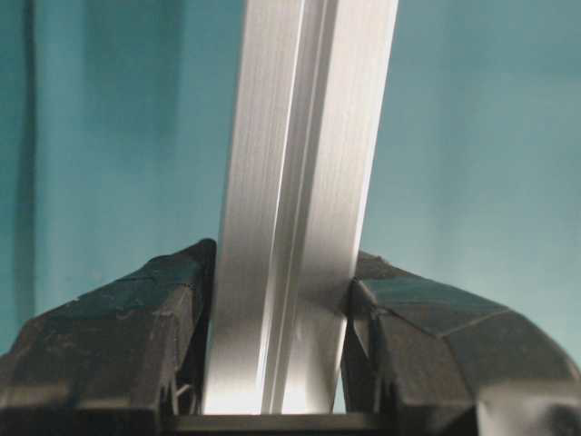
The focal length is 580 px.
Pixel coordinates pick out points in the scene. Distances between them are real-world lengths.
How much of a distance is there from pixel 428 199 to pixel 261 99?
276mm

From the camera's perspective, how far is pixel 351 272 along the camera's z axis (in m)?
0.122

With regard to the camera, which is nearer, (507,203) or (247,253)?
(247,253)

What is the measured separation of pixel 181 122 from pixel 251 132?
260 millimetres

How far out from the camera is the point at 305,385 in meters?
0.126

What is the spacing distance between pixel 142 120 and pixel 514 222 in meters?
0.249

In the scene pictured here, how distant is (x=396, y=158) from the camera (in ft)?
1.209

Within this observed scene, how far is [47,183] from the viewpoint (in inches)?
14.39

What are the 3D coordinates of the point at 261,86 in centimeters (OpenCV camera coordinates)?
(-0.4, -2.5, 11.5)

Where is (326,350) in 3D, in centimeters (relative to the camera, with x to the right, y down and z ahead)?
(1.0, 2.9, 12.5)

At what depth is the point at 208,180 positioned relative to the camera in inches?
14.59

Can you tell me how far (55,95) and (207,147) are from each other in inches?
3.89

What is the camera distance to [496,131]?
36.8 cm

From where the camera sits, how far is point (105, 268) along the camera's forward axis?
378mm

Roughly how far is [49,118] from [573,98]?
332mm

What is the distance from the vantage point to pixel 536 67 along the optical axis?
1.196 feet

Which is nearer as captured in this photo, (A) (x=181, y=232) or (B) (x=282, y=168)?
(B) (x=282, y=168)

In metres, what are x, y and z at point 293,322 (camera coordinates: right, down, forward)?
(0.003, 0.023, 0.123)

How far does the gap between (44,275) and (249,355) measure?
28.8 centimetres

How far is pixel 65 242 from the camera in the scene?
373 mm
